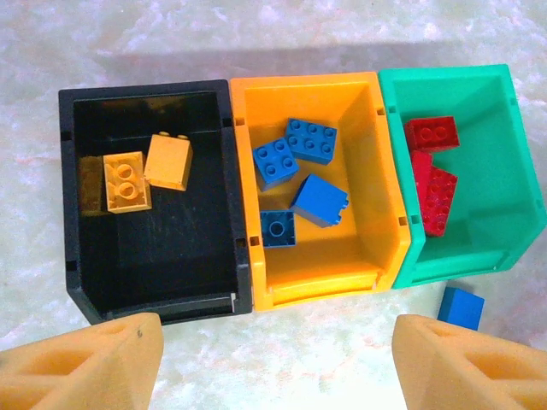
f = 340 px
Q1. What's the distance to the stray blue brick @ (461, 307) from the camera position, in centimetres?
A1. 31.6

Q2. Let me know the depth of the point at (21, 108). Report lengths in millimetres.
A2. 305

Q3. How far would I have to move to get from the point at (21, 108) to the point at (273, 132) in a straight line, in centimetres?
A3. 23.4

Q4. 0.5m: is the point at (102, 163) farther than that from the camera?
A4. No

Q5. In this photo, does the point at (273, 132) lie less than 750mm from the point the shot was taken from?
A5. Yes

